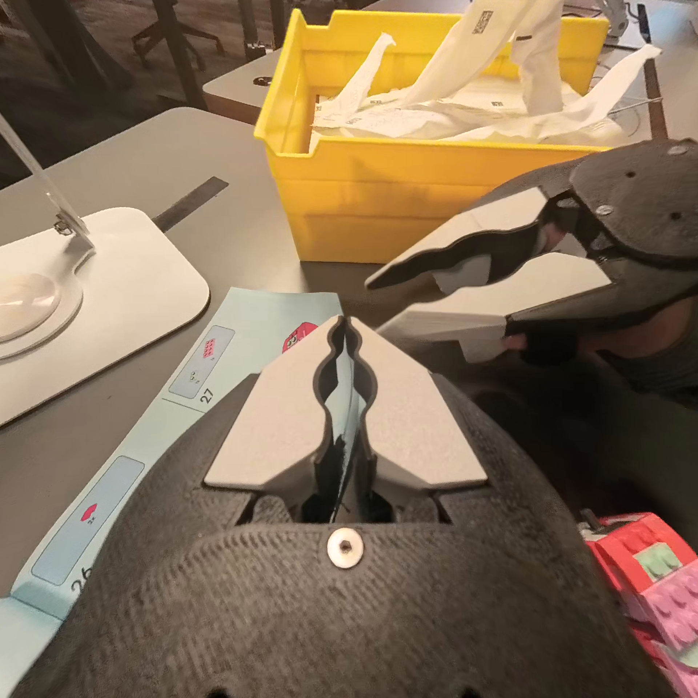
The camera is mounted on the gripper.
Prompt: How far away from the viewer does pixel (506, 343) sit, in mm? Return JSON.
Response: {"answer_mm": 164}

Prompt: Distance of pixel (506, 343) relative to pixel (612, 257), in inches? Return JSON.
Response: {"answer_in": 2.3}

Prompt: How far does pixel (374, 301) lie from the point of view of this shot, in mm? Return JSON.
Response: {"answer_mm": 232}

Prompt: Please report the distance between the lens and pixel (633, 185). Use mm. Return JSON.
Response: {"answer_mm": 129}

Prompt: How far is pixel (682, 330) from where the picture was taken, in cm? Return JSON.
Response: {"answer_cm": 13.8}

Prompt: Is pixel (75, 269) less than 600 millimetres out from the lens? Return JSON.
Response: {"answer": true}

